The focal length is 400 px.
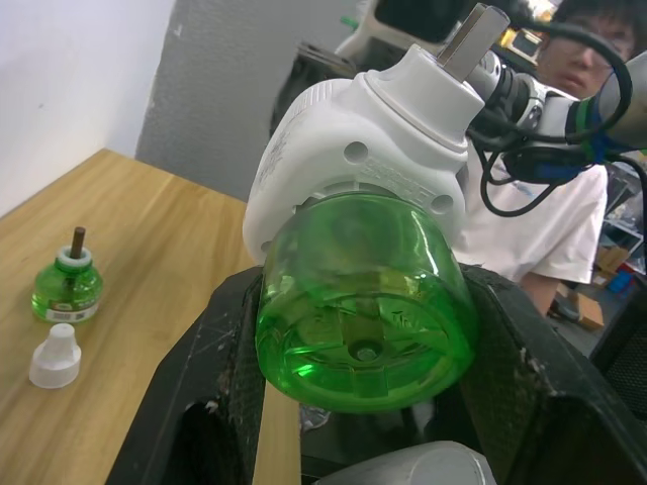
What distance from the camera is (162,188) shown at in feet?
1.718

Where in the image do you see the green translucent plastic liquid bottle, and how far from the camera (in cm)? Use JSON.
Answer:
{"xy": [364, 304], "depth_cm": 7.0}

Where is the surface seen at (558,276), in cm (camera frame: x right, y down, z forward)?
(51.4, 7.9, 85.3)

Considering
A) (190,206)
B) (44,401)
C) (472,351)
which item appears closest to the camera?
(472,351)

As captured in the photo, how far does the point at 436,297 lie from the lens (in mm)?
69

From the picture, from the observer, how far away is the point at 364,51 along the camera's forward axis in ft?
0.727

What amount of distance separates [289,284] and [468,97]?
66 mm

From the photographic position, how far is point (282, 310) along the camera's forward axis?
0.231 ft

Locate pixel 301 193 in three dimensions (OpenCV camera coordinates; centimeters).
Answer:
(-0.5, -1.1, 9.6)

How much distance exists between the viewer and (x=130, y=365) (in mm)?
279

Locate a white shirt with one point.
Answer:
(526,216)

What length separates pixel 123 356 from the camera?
28.3cm

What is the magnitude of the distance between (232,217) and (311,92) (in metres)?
0.438

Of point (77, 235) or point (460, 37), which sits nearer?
point (460, 37)

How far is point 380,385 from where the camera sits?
80 mm

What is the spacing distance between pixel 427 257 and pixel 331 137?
1.36 inches

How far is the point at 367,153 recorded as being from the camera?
0.300ft

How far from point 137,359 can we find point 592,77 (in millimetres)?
844

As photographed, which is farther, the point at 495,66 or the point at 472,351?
the point at 495,66

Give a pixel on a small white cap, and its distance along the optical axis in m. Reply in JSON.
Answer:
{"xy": [54, 356], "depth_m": 0.244}
